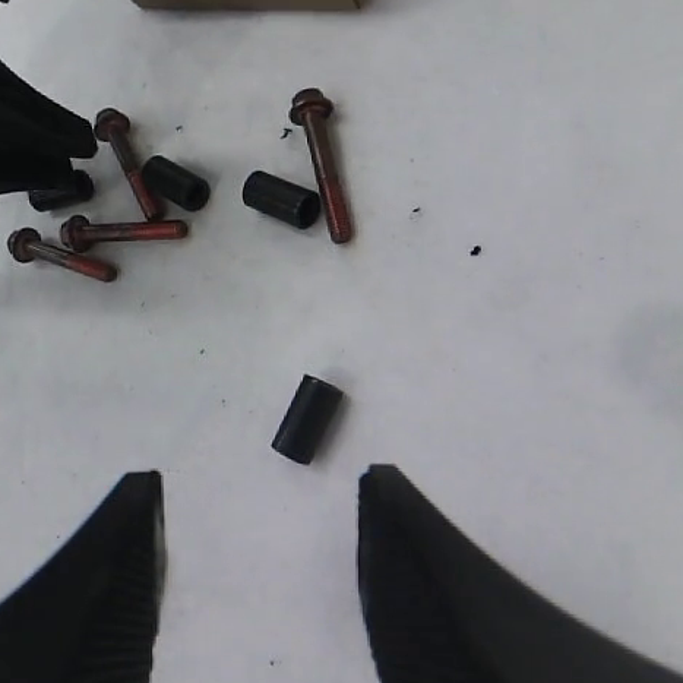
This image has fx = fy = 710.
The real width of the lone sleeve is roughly 1.9 cm.
